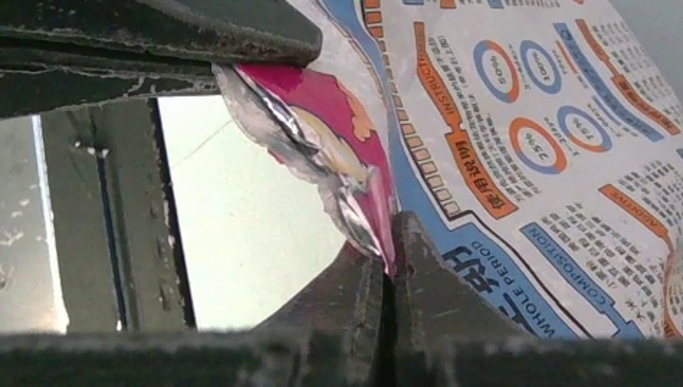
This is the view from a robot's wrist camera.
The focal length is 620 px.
Q1. what is distance of the spot at column 512, row 170 to the camera
A) 269 millimetres
B) 181 millimetres
A1. B)

Q2. In this photo, does the spot at column 673, row 238 lie less than 90 millimetres from the point the shot was taken from?
A) No
B) Yes
A2. A)

Q3. Tell me how far into the scene the spot at column 341, row 135 sits, measured from the camera.
A) 183 millimetres
B) 124 millimetres
C) 269 millimetres
A3. B)

Q4. Which is further off, the spot at column 15, row 282 or the spot at column 411, row 279?
A) the spot at column 15, row 282
B) the spot at column 411, row 279
A4. A)

